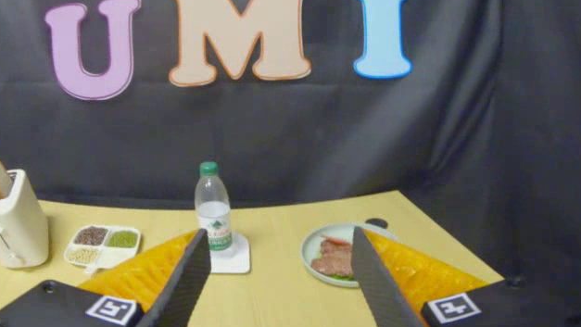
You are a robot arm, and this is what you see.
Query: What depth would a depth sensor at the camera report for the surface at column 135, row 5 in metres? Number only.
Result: 0.580
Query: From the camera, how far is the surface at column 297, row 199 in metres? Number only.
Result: 0.839
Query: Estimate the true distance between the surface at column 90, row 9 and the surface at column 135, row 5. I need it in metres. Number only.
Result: 0.138
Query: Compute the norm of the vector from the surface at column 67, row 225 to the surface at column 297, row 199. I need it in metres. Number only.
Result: 0.613
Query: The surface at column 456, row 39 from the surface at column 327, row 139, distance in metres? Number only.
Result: 0.490
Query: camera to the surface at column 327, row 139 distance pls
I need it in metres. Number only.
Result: 0.785
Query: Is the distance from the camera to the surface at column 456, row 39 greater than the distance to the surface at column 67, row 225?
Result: Yes.
